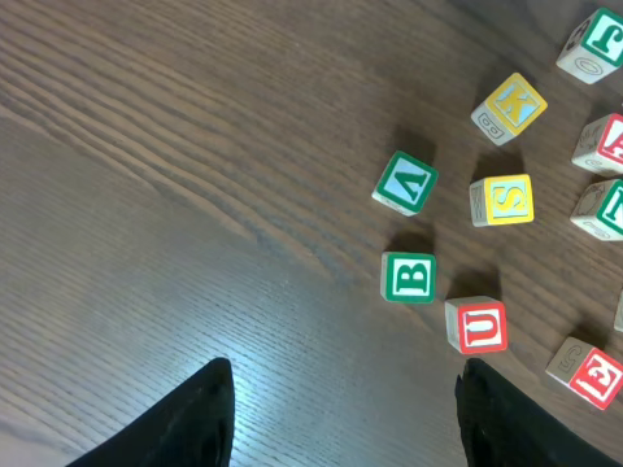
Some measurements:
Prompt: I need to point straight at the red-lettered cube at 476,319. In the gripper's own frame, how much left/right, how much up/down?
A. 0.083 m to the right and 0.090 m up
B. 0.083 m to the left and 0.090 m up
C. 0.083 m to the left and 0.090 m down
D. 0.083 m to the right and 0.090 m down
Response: D. 0.083 m to the right and 0.090 m down

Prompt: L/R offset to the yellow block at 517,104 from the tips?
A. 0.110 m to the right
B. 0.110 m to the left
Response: A. 0.110 m to the right

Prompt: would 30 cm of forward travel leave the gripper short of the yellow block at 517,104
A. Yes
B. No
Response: B. No

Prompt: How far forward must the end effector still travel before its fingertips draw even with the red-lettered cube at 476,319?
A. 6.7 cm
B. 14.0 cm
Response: B. 14.0 cm

